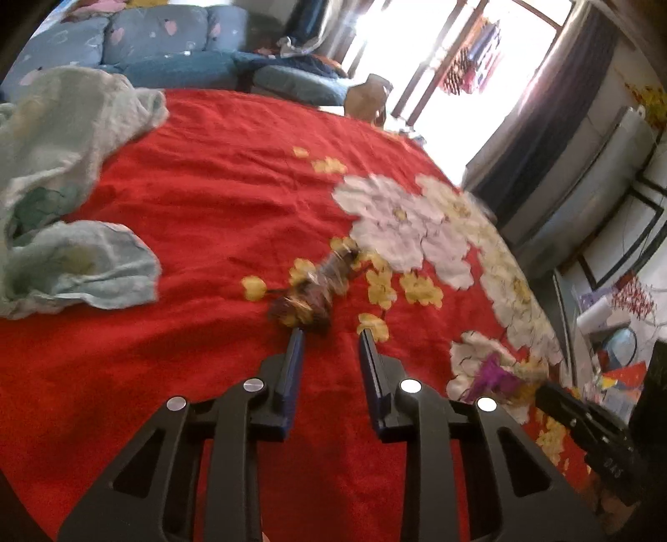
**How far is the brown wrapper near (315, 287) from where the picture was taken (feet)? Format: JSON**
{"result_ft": 0.5}

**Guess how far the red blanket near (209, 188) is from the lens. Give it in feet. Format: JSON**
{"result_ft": 0.6}

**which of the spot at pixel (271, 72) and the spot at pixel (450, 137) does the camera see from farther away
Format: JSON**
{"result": "spot at pixel (450, 137)"}

